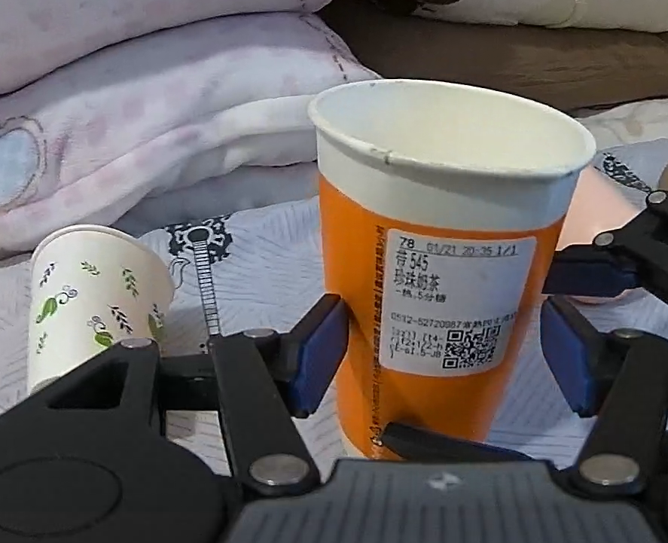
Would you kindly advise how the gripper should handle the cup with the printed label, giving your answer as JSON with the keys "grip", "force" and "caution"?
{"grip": "hold it by opposite sides of its body", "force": "gentle", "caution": "keep it upright and avoid crushing the paper wall"}
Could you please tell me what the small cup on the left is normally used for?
It is normally used for holding a drink.
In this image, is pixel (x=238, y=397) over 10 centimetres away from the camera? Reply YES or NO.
NO
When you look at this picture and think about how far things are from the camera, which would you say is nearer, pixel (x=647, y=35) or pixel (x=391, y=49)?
pixel (x=391, y=49)
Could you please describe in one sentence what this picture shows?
A black gripper with blue pads is positioned around an orange and white paper cup with a printed label, while a smaller leaf-patterned cup sits to the left on patterned fabric with soft, pale bedding behind.
